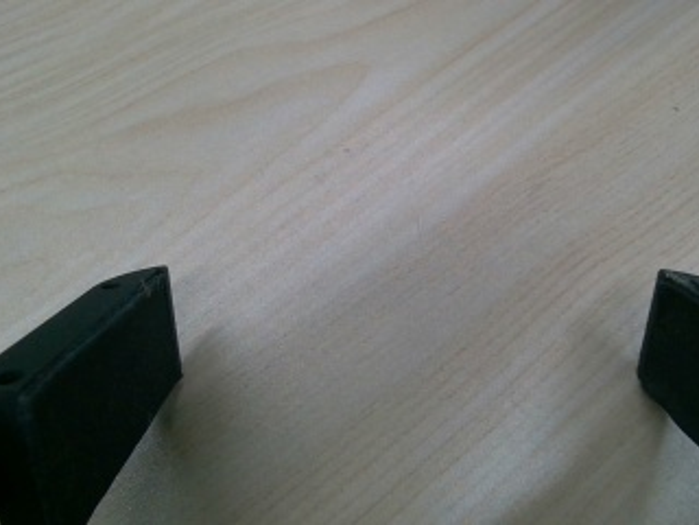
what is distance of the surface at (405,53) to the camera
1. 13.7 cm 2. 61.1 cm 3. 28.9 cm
1. 13.7 cm
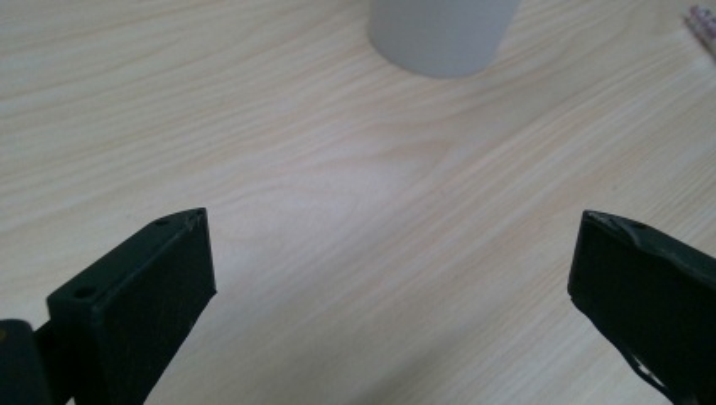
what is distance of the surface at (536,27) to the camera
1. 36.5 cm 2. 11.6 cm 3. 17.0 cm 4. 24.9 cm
4. 24.9 cm
